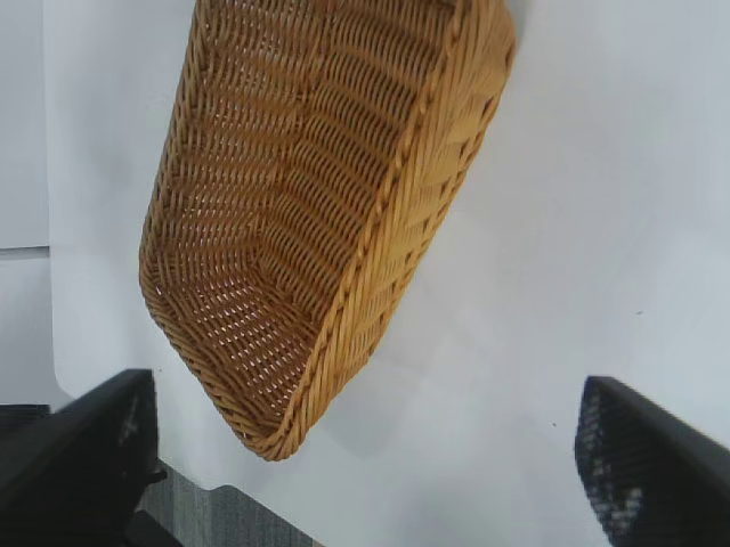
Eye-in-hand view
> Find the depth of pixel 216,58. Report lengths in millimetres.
352 mm
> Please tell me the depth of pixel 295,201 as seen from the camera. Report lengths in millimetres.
403 mm
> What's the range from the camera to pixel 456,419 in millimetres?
333 mm
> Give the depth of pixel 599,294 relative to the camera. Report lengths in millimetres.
279 mm
